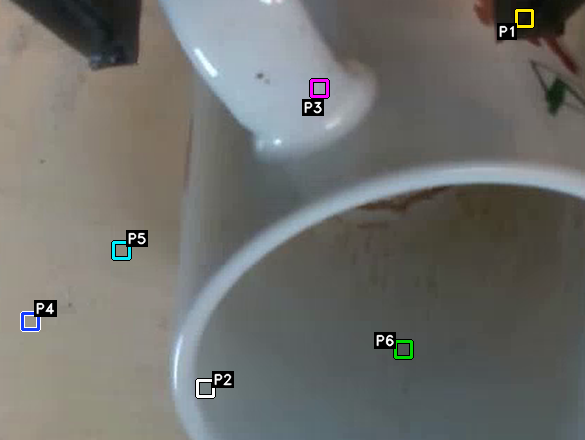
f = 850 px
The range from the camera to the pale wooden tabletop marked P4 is 260 millimeters.
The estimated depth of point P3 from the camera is 116 millimeters.
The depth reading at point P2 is 141 millimeters.
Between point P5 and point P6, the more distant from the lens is point P5.
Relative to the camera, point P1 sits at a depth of 105 millimeters.
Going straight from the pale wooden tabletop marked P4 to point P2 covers 135 millimeters.
